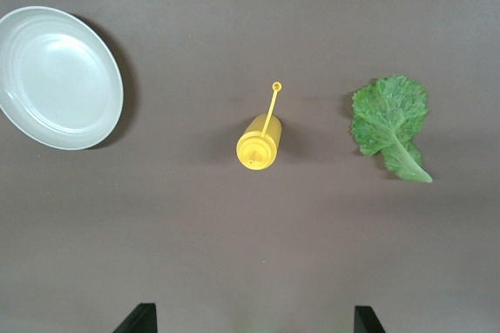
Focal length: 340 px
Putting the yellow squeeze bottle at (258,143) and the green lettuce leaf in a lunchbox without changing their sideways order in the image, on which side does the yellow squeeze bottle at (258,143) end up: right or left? left
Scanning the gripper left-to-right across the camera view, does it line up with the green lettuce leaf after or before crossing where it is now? after
